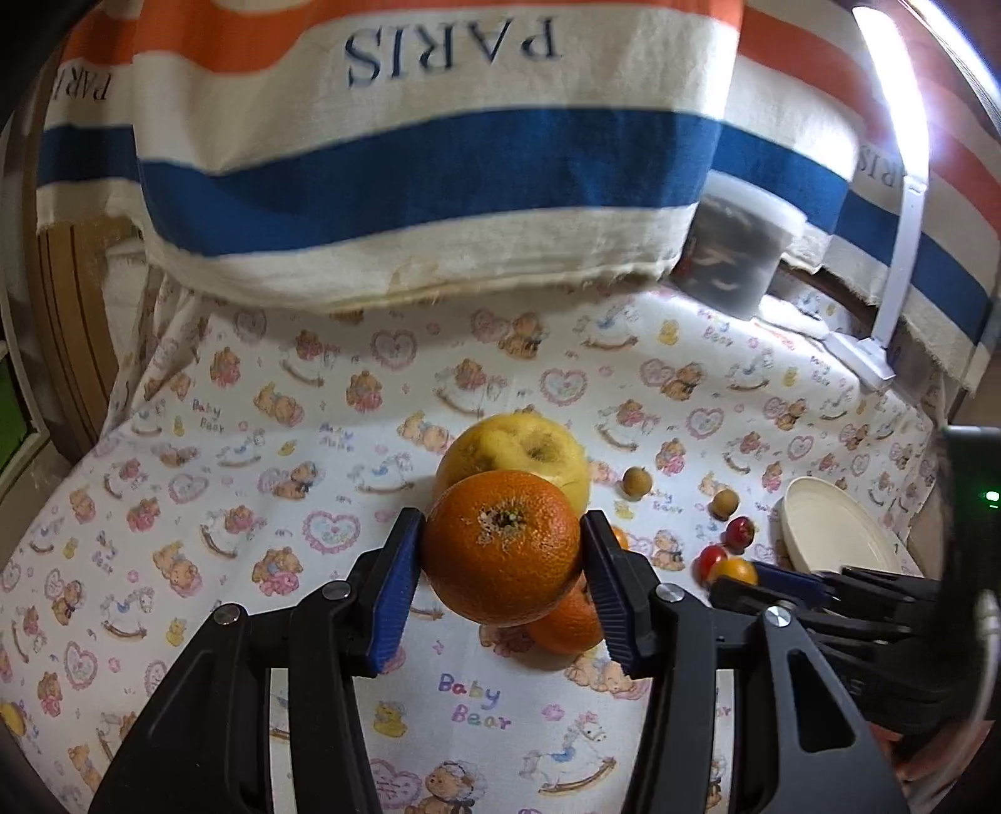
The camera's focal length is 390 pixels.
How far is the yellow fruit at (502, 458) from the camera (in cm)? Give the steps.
Actual size ≈ 8.0 cm
Opposite edges: (447, 451), (589, 469)
Size in the image = √((589 - 447)² + (469 - 451)²) = 143 px
Depth = focal length · actual size / size in the image = 390 · 8.0 / 143 = 21.8 cm
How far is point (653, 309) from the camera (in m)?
0.25
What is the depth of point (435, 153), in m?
0.17
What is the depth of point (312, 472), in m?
0.25
